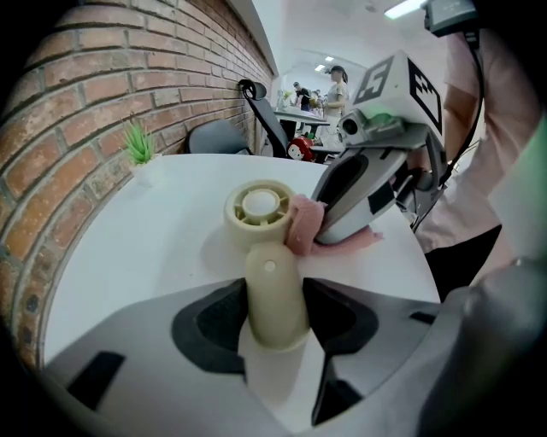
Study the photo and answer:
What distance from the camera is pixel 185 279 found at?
102 millimetres

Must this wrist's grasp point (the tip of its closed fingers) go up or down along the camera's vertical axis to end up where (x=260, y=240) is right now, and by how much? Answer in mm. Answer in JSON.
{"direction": "up", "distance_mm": 34}

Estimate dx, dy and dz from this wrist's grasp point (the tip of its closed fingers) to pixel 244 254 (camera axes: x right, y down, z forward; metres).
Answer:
(-0.039, -0.013, 0.018)

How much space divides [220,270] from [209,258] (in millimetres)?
19

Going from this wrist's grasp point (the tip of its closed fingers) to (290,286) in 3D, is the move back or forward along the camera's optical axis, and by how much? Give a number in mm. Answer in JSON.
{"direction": "back", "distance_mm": 30}

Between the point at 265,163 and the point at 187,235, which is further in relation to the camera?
the point at 265,163

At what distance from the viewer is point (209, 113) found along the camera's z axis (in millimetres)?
461

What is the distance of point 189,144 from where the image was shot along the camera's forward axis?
328mm

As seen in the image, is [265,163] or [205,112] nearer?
[265,163]

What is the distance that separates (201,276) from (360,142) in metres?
0.21

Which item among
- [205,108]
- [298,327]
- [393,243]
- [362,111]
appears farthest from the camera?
[205,108]

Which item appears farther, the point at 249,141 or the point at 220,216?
the point at 249,141

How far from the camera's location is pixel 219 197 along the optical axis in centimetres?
18.2

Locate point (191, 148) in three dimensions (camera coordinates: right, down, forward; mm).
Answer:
(-263, -215, 333)

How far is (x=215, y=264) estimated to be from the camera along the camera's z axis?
0.386 ft

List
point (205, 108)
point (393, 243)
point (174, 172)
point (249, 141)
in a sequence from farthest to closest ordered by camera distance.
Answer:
point (249, 141) → point (205, 108) → point (174, 172) → point (393, 243)

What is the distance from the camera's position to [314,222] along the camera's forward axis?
0.310ft

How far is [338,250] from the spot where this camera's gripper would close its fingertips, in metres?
0.06

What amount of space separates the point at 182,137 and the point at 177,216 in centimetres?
38.5

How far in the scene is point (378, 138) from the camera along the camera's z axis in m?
0.09

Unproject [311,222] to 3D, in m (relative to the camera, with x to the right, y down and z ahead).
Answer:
(0.028, 0.005, 0.095)

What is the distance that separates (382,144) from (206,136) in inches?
20.82

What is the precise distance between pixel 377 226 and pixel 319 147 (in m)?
0.83

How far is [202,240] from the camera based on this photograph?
133 mm

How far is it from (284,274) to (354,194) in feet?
0.26

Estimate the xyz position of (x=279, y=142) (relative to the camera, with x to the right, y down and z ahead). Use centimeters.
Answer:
(3.2, -54.7, 87.8)

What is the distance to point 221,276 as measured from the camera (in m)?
0.11
